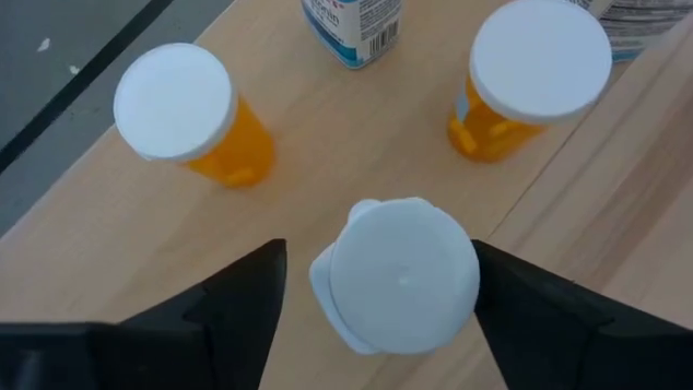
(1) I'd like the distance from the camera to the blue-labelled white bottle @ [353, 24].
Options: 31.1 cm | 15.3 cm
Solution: 15.3 cm
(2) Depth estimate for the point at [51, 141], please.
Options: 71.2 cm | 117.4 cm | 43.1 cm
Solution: 117.4 cm
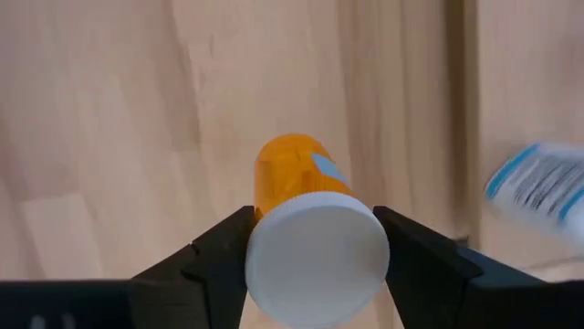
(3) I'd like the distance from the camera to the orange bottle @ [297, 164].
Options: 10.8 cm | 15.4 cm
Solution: 10.8 cm
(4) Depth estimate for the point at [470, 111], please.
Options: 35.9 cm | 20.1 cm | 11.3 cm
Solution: 20.1 cm
